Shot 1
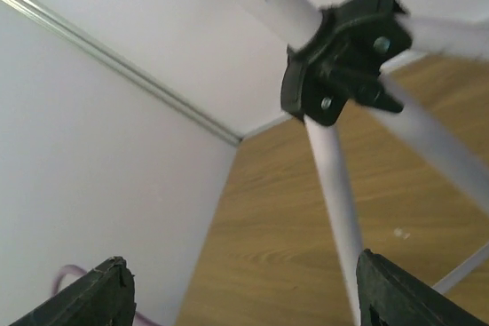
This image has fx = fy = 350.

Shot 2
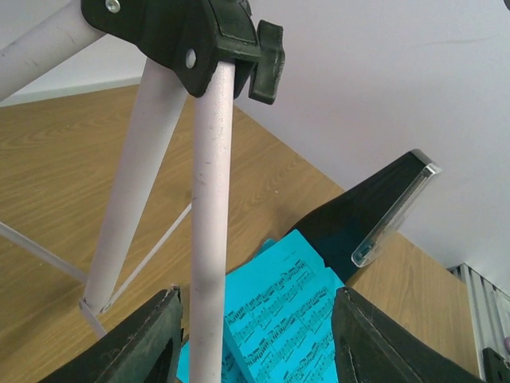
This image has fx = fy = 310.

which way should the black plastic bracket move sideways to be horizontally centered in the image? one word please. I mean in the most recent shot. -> Right
